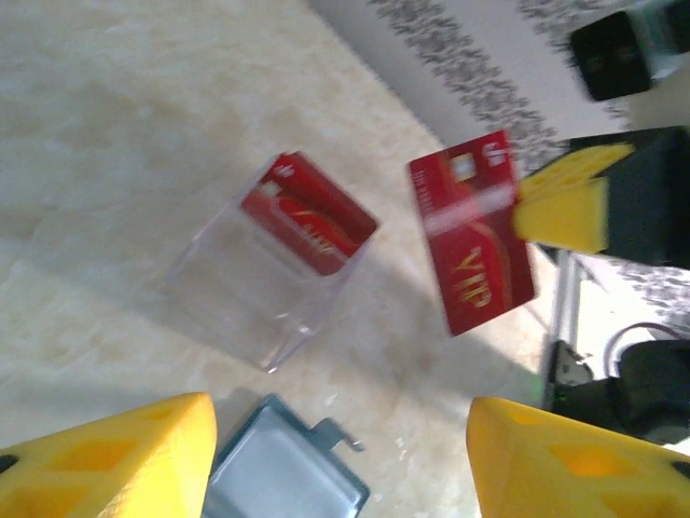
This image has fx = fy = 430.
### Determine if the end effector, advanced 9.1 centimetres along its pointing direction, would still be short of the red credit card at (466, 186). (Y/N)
Y

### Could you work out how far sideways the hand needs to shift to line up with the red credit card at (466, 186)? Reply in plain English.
About 5.5 centimetres right, I think.

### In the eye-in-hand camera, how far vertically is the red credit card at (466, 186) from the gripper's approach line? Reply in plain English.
2.0 centimetres up relative to the gripper axis.

